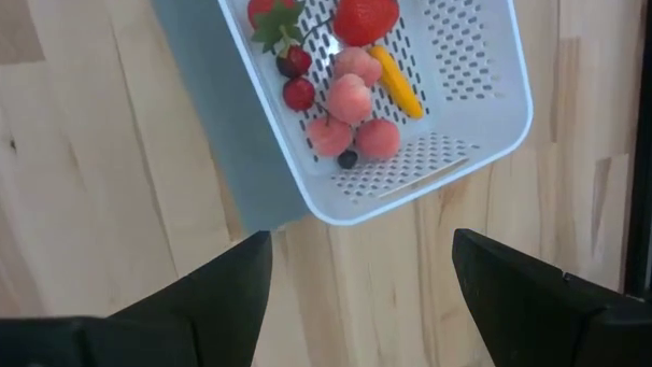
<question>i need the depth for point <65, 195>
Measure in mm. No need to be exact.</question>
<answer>The z-distance from the camera to point <65, 195> is 241 mm.</answer>
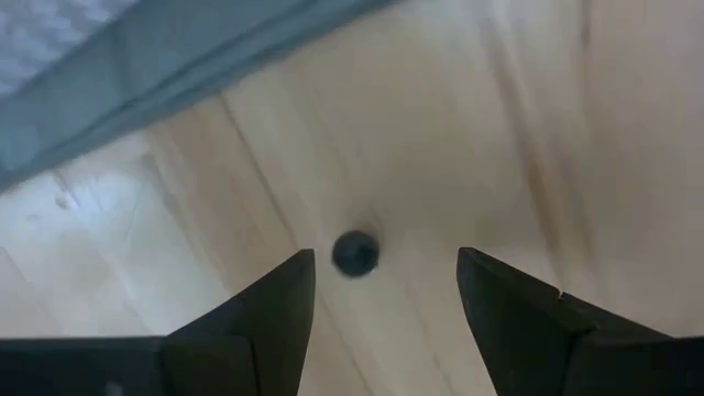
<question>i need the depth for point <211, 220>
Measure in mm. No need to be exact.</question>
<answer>The z-distance from the camera to point <211, 220> is 130 mm.</answer>
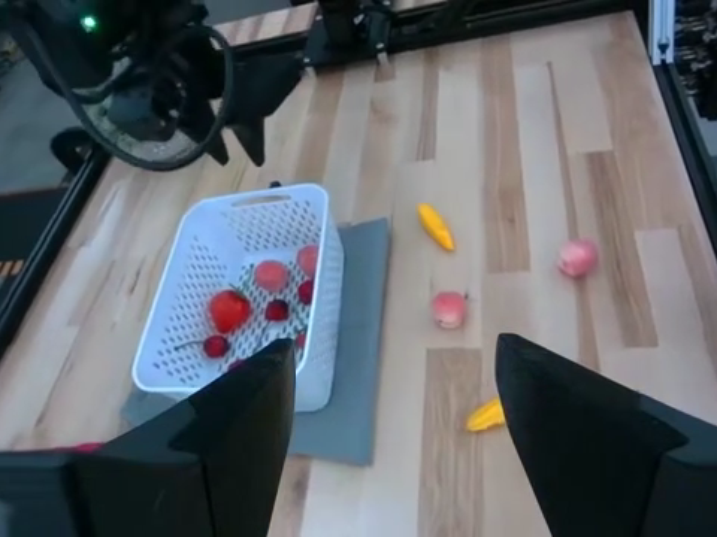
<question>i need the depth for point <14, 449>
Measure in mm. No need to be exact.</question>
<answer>The z-distance from the camera to point <14, 449> is 498 mm.</answer>
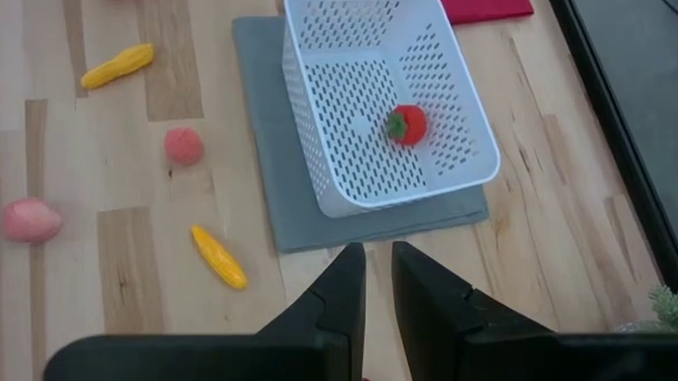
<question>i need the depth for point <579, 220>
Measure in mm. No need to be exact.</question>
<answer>The z-distance from the camera to point <579, 220> is 430 mm.</answer>
